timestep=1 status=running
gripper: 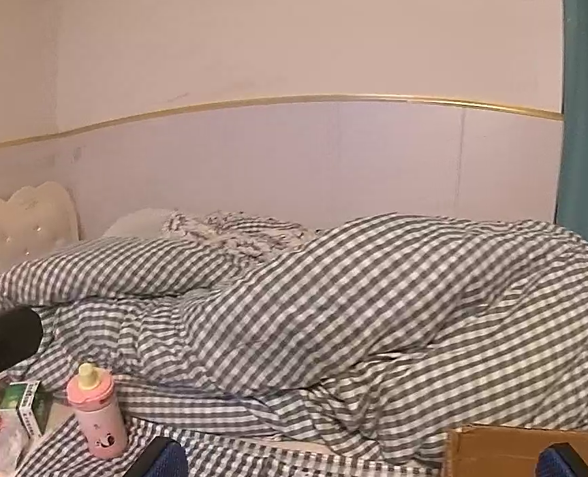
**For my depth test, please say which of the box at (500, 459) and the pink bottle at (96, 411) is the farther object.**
the pink bottle

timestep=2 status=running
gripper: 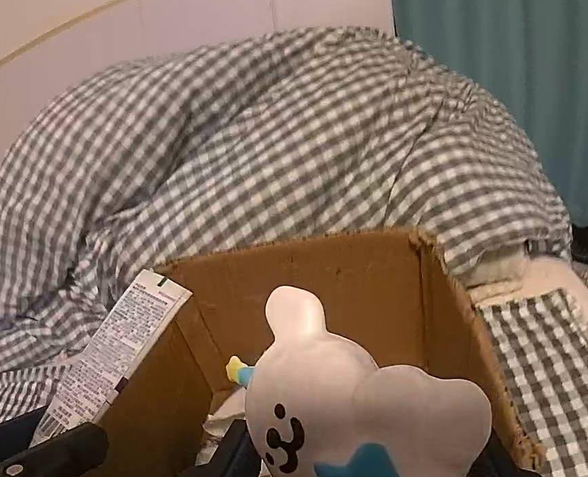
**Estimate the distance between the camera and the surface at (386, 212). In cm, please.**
around 40.5 centimetres

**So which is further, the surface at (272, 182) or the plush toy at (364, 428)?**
the surface at (272, 182)

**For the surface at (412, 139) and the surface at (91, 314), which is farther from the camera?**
the surface at (91, 314)

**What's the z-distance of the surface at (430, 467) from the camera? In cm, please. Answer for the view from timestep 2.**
around 7.0 centimetres

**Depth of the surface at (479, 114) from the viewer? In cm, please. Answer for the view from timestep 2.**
around 47.5 centimetres

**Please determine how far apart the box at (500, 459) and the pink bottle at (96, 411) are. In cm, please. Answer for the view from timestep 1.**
around 58.2 centimetres

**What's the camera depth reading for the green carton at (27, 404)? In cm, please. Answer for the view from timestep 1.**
around 61.6 centimetres

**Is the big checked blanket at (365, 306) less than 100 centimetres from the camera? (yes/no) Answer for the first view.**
yes

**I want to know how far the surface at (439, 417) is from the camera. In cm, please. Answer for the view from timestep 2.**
around 7.3 centimetres

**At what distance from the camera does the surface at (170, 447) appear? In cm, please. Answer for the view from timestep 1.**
around 9.8 centimetres

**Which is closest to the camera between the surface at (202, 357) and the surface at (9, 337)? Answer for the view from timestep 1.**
the surface at (9, 337)

